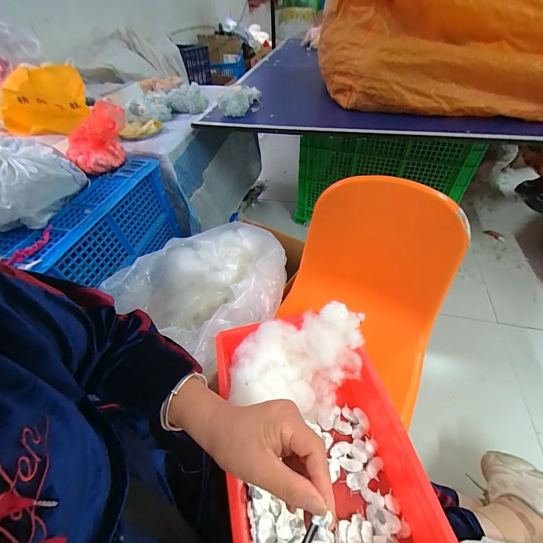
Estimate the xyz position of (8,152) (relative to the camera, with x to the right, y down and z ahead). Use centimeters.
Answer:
(-50.4, -22.9, 51.6)

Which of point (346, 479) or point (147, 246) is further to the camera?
point (147, 246)

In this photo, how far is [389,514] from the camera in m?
0.368

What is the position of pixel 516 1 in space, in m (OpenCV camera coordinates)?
(0.542, -0.600, 0.596)

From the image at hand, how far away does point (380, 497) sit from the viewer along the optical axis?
0.379m

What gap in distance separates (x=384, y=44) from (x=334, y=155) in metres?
0.354

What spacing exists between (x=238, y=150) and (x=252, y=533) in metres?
1.255

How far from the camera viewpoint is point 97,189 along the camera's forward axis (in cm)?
64.2

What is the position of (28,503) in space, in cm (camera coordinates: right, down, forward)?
(-16.7, 15.9, 18.4)

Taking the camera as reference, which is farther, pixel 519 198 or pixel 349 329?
pixel 519 198

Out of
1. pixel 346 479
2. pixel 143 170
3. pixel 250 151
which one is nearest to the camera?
pixel 346 479

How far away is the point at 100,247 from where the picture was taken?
1.938 ft

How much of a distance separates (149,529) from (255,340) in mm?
251

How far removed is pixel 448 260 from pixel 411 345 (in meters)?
0.186

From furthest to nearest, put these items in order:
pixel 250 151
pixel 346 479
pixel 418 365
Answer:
pixel 250 151, pixel 418 365, pixel 346 479

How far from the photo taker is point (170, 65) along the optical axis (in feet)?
4.057

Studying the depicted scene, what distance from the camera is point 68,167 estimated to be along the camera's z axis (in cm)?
55.9

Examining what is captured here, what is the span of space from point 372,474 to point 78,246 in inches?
25.89

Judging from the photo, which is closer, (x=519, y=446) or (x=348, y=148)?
(x=519, y=446)

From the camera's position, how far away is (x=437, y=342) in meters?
0.926

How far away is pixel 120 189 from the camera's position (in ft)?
2.083

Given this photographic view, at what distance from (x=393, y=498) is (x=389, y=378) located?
8.41 inches

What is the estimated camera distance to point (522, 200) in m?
1.348
